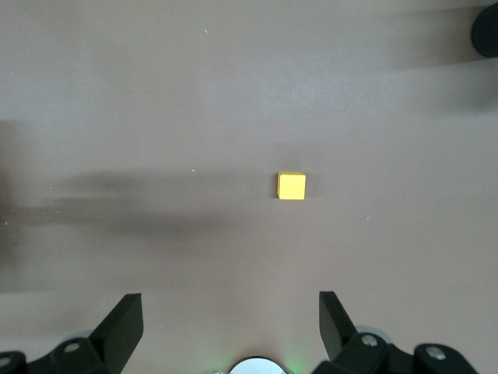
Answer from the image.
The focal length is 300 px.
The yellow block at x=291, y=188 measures 5 centimeters across.
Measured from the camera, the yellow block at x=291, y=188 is 59 centimeters away.
